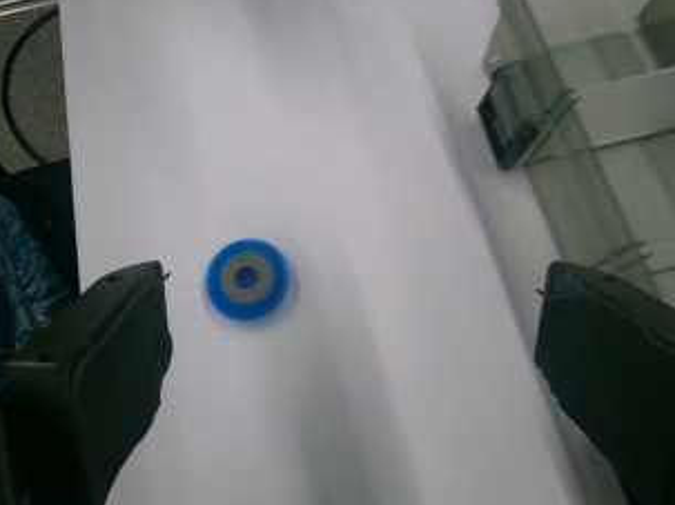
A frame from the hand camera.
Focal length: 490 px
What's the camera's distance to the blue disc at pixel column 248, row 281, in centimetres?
Around 16.4 centimetres
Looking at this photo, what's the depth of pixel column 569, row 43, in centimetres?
Around 19.7 centimetres
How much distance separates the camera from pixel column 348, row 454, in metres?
Around 0.152 metres
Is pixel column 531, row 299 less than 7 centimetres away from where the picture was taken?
No
